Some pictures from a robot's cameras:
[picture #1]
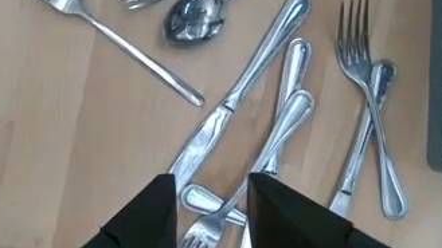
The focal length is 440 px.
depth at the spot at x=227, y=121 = 14.0 in
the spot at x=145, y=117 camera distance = 13.4 in
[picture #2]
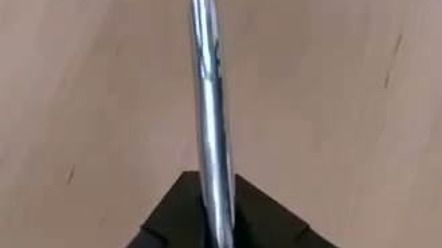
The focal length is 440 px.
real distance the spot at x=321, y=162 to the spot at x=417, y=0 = 3.3 in
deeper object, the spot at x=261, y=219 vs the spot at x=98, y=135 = the spot at x=98, y=135
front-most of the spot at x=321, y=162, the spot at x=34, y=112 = the spot at x=34, y=112
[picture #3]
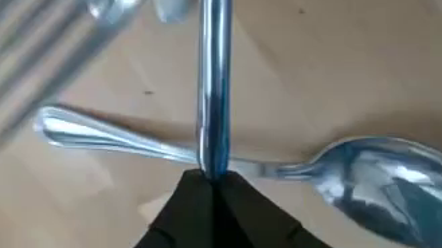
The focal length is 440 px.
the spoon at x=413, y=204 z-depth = 5.6 in
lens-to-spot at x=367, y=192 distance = 5.8 in
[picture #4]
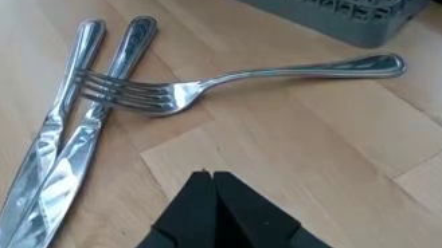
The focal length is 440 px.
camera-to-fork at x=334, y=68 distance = 10.6 in
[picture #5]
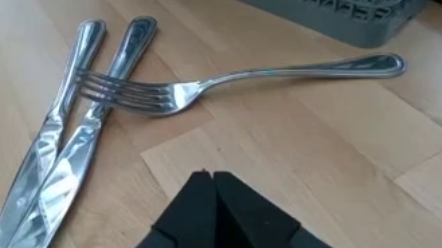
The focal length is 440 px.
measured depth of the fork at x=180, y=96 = 10.0 in
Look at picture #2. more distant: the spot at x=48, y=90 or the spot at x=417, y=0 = the spot at x=417, y=0
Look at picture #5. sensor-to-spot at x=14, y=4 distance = 13.7 in
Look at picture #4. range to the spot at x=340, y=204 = 8.0 in
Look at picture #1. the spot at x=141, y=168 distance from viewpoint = 13.5 in
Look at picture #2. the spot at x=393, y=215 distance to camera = 7.2 in
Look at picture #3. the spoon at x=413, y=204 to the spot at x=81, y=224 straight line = 6.2 in
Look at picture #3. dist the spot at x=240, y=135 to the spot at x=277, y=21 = 1.8 in
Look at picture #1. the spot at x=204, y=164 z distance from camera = 13.9 in
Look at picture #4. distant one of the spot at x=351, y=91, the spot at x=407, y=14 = the spot at x=407, y=14
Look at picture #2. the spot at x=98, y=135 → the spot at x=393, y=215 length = 4.8 in
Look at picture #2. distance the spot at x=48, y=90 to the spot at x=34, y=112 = 0.4 in
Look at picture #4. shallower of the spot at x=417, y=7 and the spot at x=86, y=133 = the spot at x=86, y=133
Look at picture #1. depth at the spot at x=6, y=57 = 12.3 in
